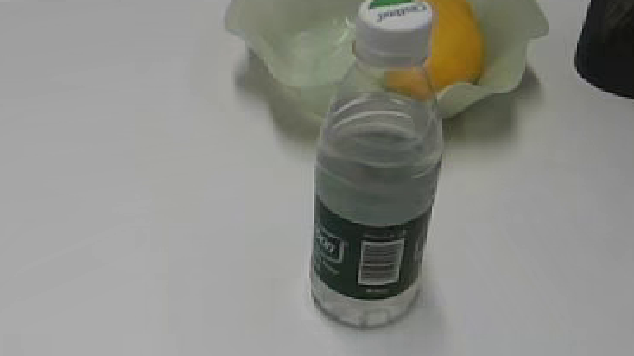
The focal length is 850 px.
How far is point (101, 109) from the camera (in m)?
0.591
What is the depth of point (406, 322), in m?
0.452
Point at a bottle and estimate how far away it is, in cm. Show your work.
Position in the image: (380, 142)
Edge pixels: (319, 150), (437, 169)
Size in the image = √((437 − 319)² + (169 − 150)²) = 120 px
Real size ≈ 5.4 cm
Depth = focal length × real size ÷ size in the image = 850 × 5.4 ÷ 120 = 38.2 cm
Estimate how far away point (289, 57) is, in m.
0.618
